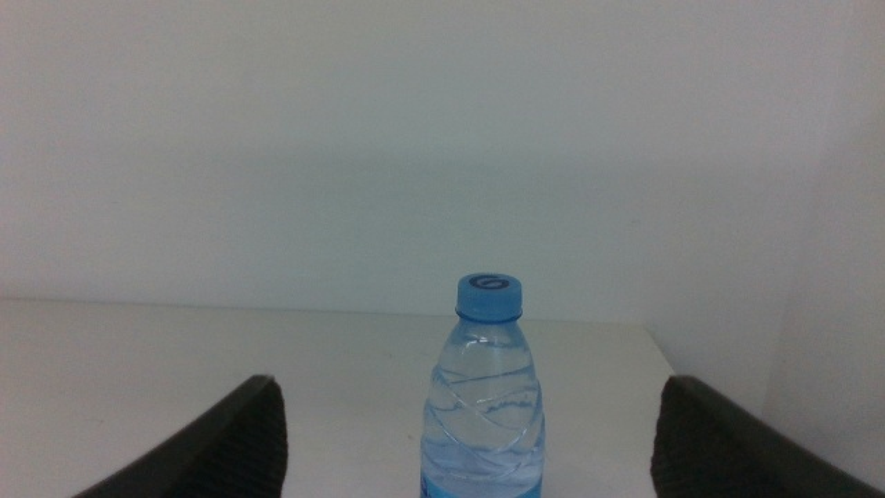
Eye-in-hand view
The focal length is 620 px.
Is the bottle located at (x=484, y=410) right of the gripper or left of it?
Answer: right
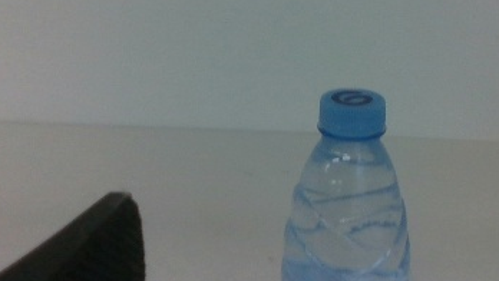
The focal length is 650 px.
Is the bottle located at (x=349, y=245) right of the gripper or left of it?
Answer: right
